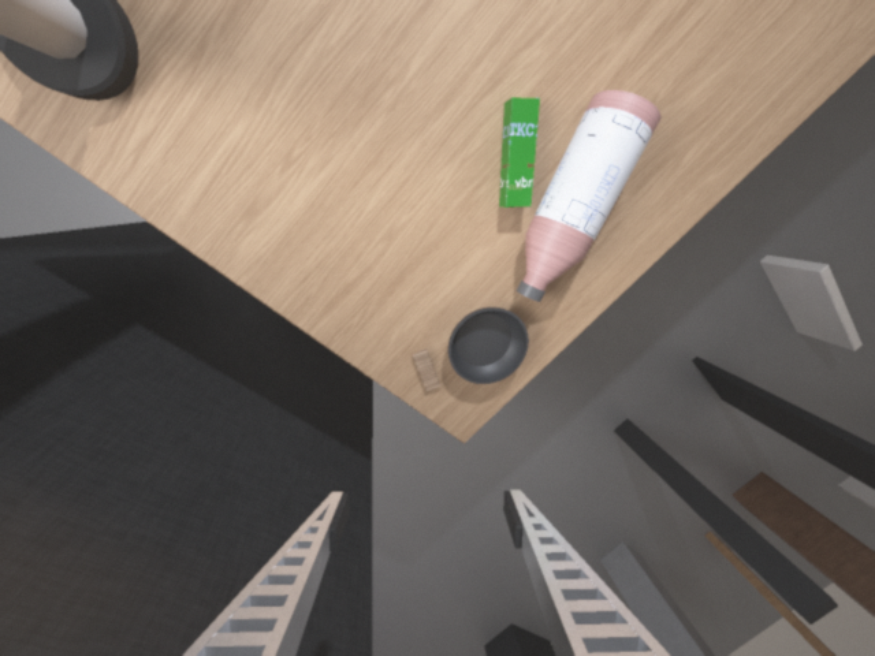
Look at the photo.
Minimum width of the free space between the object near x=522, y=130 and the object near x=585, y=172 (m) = 0.007
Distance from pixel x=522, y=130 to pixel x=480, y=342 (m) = 0.232
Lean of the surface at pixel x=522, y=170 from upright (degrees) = 90
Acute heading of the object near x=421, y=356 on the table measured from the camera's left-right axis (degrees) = 72
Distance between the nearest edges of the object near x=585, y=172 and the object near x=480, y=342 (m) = 0.024
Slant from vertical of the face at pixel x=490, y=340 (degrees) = 90
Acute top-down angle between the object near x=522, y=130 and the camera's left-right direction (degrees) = 89
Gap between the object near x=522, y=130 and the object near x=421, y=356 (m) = 0.184
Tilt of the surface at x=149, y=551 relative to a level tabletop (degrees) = 90
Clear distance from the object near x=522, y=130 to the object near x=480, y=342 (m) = 0.108
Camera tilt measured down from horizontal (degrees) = 67
